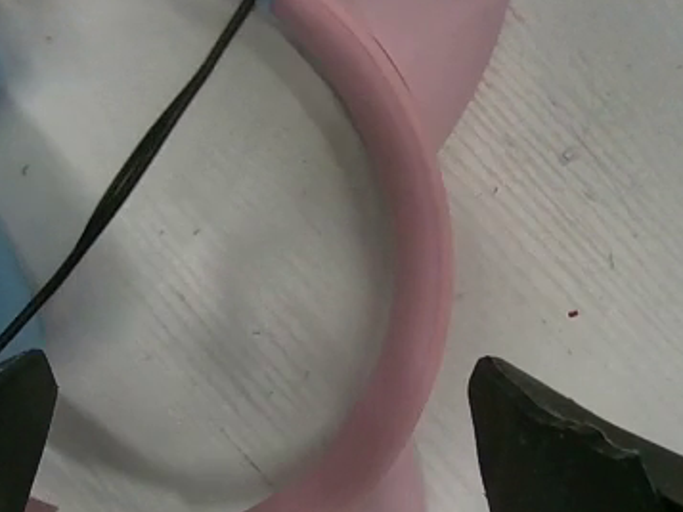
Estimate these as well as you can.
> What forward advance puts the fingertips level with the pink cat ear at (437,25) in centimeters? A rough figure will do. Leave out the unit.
10
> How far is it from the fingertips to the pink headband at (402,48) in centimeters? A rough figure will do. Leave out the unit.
10
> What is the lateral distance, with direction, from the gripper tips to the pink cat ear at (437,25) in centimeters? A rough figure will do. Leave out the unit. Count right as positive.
+4
